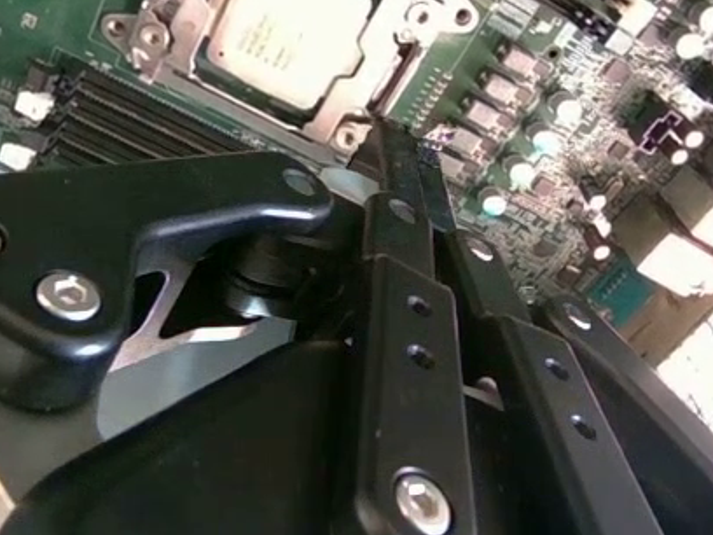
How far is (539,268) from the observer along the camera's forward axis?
0.874 ft

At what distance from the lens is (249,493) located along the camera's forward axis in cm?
6.6

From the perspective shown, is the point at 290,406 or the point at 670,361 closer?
the point at 290,406

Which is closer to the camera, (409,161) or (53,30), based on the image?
(409,161)

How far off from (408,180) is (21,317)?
0.271 feet

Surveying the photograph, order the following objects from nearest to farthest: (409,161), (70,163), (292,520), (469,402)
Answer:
(292,520)
(469,402)
(409,161)
(70,163)

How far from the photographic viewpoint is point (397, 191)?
129 mm

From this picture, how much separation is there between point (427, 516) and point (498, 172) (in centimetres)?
19.1

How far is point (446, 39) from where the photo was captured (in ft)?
0.707

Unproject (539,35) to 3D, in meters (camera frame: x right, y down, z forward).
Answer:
(0.058, -0.073, 0.215)

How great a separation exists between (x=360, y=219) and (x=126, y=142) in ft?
0.466

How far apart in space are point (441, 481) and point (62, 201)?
0.179 ft

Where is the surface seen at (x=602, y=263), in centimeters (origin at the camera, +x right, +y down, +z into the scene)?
(9.3, -0.2, 26.6)

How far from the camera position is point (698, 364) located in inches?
9.04

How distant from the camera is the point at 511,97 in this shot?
0.720 ft

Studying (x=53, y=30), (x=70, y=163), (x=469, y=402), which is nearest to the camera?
(x=469, y=402)

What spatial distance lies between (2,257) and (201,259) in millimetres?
38

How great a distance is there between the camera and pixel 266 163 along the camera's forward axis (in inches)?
4.44

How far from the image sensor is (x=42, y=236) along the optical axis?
0.253ft

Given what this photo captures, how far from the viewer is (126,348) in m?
0.093

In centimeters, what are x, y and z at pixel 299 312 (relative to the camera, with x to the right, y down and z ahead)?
(-0.9, 0.7, 11.3)

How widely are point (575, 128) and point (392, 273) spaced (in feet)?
0.526

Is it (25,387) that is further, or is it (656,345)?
(656,345)
